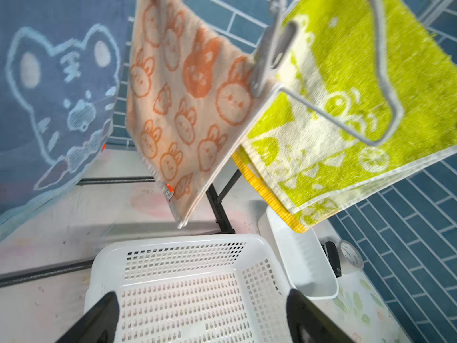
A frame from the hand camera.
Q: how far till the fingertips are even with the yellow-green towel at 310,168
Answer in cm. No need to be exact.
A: Close to 19 centimetres.
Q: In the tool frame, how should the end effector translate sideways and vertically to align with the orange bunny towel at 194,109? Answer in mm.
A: The gripper should go 11 millimetres left and 54 millimetres up.
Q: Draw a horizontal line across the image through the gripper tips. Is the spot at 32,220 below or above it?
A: The spot at 32,220 appears above the gripper tips in the image.
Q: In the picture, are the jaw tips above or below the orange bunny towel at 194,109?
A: The jaw tips appear below the orange bunny towel at 194,109 in the picture.
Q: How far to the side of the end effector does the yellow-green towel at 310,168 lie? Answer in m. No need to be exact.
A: Approximately 0.15 metres right.
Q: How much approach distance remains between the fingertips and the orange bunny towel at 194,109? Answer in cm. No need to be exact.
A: 22 centimetres in the pointing direction.
